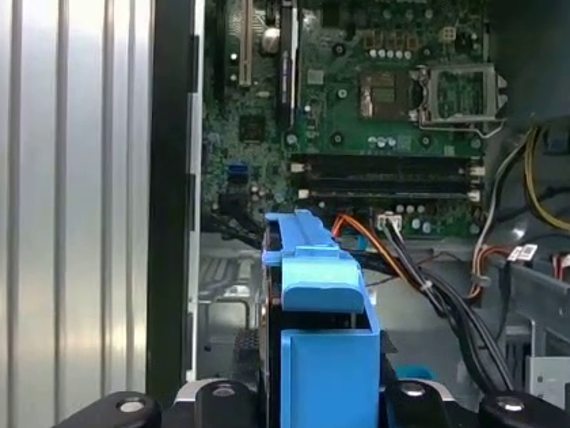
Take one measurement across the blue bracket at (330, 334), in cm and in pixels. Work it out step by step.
True size ≈ 2.1 cm
Edges: (281, 339), (379, 331)
Size in the image = √((379 − 281)² + (339 − 331)²) = 98 px
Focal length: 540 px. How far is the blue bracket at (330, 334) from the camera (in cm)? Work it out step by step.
Depth = focal length × true size / size in the image = 540 × 2.1 / 98 = 11.6 cm
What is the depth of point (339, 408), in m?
0.112
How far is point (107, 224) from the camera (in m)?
0.462
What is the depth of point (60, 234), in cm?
46.0
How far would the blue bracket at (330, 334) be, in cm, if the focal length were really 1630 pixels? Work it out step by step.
Depth = focal length × true size / size in the image = 1630 × 2.1 / 98 = 34.9 cm
